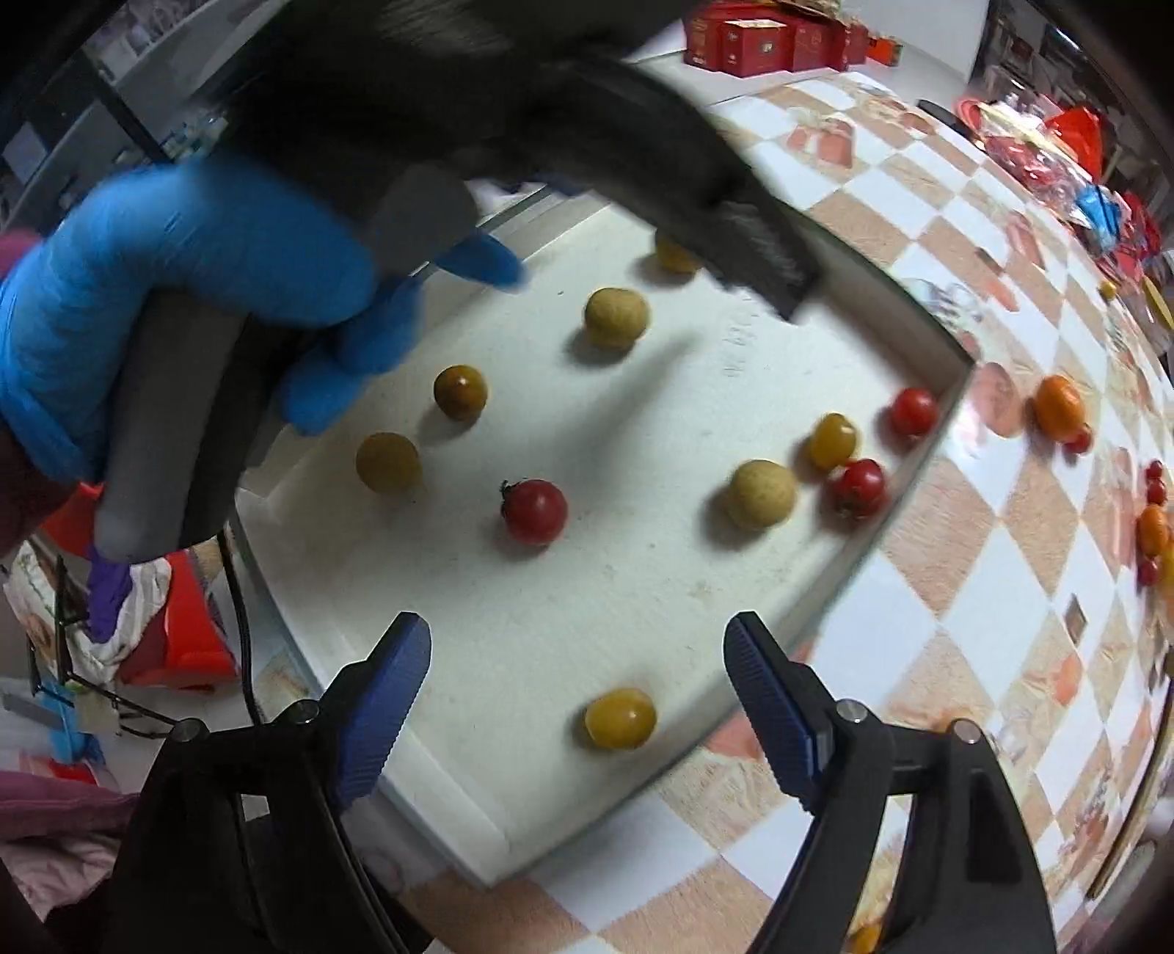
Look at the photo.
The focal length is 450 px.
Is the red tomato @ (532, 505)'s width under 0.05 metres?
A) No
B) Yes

B

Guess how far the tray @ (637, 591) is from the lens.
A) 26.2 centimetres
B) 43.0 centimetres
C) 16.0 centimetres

C

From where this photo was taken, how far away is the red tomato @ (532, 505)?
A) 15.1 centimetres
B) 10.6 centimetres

A

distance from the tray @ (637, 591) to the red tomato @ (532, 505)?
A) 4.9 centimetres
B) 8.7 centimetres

A

